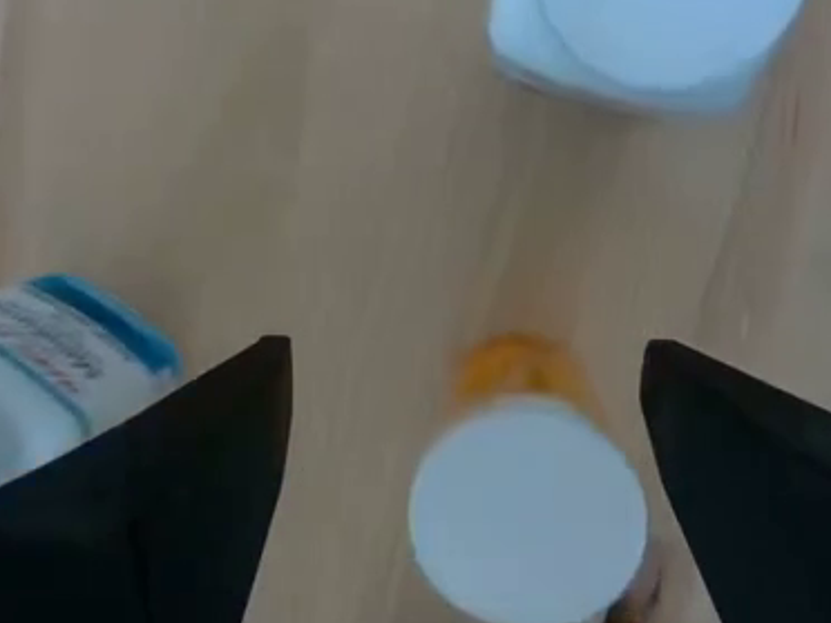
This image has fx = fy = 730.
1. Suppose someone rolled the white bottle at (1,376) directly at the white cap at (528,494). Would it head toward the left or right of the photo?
right
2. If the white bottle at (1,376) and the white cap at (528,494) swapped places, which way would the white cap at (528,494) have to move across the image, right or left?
left
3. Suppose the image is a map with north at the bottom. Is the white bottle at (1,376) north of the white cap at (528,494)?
no
